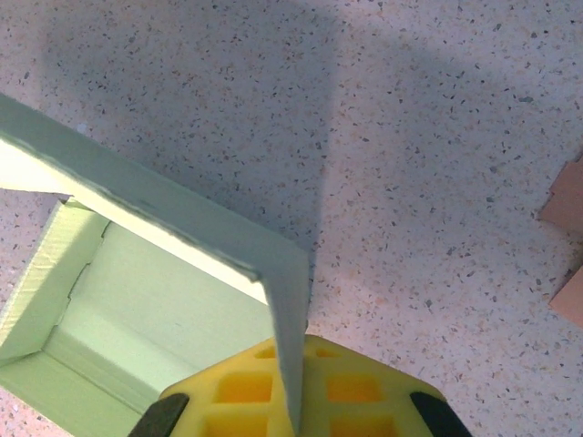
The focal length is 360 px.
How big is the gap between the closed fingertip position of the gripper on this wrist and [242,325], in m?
0.127

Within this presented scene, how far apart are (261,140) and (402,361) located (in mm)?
155

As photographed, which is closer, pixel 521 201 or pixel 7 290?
pixel 521 201

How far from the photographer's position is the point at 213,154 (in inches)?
9.01

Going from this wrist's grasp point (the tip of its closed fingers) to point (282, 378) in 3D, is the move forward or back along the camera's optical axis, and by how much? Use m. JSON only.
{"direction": "back", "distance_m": 0.027}

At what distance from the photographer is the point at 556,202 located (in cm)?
18.9

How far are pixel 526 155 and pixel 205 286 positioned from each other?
201 mm

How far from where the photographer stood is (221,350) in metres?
0.214

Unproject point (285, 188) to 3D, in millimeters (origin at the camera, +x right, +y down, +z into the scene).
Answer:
(-4, -21, 219)

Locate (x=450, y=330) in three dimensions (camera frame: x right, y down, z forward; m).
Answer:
(0.087, 0.060, 0.196)

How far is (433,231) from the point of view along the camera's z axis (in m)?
0.203

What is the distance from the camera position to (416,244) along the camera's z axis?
204 mm

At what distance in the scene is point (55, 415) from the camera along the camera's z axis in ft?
0.635

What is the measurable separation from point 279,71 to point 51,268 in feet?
0.599

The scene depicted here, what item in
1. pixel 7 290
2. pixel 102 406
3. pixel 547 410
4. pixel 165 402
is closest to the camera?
pixel 165 402

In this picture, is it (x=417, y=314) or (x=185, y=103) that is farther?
(x=185, y=103)

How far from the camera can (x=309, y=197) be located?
0.216 meters

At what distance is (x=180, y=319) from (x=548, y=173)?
0.229 metres

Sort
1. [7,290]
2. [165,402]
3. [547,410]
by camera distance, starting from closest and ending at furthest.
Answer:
[165,402] < [547,410] < [7,290]

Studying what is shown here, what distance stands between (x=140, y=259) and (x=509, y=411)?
0.754ft

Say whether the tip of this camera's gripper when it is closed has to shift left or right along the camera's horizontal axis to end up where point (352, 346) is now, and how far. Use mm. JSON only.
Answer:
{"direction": "right", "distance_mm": 33}

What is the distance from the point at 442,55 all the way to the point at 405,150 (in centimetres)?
6.2

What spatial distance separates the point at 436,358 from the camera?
0.644 ft

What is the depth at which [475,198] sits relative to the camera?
0.201 m

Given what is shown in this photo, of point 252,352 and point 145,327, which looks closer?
point 252,352

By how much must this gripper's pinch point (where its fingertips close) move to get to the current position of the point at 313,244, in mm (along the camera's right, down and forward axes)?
(11, -21, 120)

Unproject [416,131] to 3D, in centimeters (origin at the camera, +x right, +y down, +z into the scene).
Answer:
(7.3, -5.3, 21.0)
